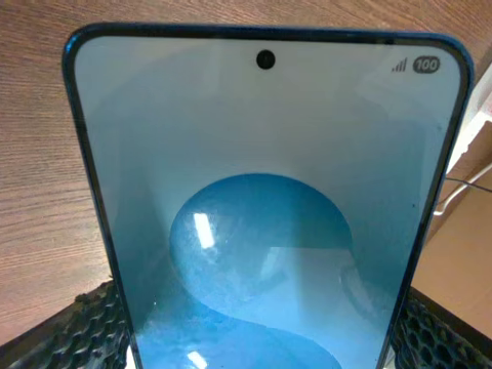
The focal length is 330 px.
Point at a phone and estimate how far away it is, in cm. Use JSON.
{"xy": [268, 133], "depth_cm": 5.9}
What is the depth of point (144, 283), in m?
0.076
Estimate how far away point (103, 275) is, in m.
0.243
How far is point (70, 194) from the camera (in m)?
0.188
